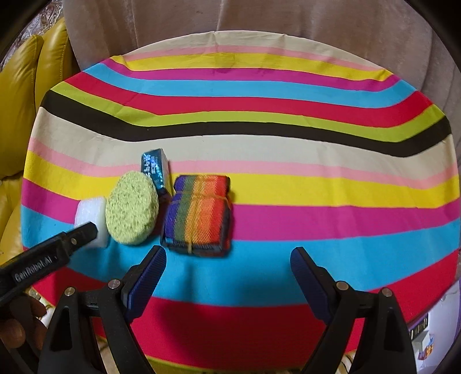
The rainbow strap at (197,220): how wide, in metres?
0.058 m

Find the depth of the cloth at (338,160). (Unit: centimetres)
22.9 cm

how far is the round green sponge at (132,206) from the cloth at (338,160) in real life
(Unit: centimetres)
28.4 cm

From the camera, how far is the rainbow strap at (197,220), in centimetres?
14.8 cm

